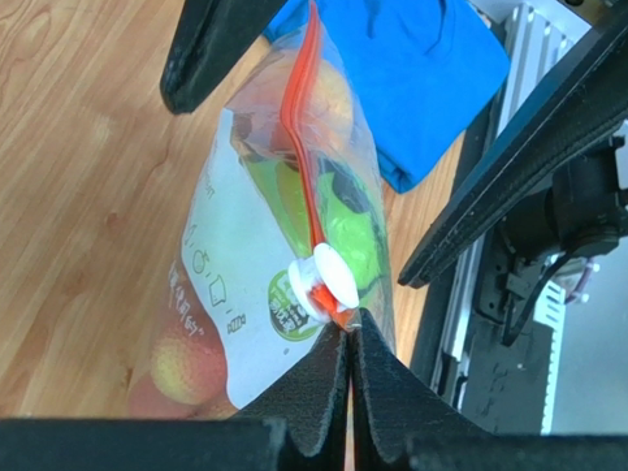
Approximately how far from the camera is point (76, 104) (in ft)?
1.33

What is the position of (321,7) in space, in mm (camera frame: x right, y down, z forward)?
(8, -201, 501)

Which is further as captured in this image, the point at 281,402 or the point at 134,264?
the point at 134,264

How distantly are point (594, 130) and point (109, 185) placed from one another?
1.164ft

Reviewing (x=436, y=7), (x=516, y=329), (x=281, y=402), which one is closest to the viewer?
(x=281, y=402)

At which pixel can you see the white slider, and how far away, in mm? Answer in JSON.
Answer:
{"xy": [329, 279], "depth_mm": 122}

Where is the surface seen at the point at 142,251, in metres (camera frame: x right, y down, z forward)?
(-0.118, 0.011, 0.397)

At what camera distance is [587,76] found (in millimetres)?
100

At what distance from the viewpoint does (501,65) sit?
602 mm

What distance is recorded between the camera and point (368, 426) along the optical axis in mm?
78

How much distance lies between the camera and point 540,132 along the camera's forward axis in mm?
106

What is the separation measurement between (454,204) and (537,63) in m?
0.63

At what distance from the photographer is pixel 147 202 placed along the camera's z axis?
408 millimetres

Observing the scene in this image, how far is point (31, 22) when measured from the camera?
16.01 inches

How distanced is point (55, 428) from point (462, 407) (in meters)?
0.49

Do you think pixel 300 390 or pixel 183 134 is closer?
pixel 300 390

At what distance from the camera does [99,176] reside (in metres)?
0.40

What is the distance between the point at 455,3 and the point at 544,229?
0.857ft
